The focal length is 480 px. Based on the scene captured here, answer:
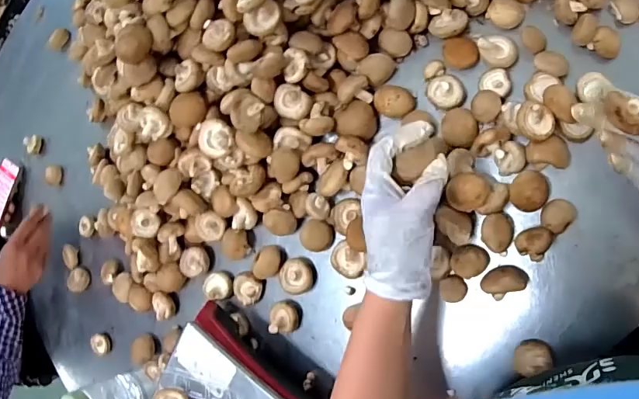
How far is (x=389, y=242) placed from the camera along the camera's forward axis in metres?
0.389

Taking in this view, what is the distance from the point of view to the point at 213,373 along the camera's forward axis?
50.4 centimetres

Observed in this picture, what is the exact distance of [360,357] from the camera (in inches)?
15.54

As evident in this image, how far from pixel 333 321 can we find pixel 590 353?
0.308 meters

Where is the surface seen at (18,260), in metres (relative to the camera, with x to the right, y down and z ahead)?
(-0.488, 0.081, 0.651)

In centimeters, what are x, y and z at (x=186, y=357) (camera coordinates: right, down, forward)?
(-16.1, 17.9, 52.3)

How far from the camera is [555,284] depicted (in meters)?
0.468

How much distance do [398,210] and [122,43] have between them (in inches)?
14.21

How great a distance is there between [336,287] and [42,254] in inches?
19.77

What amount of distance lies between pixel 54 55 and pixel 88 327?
0.533 metres

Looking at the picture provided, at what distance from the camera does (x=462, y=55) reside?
1.664 feet

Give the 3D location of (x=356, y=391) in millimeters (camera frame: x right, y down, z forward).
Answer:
(29, 165, 389)

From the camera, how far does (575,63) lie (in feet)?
1.553

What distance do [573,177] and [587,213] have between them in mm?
42

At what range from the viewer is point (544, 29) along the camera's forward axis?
1.587 feet

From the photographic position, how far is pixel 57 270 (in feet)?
2.539

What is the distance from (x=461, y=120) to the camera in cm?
50.1
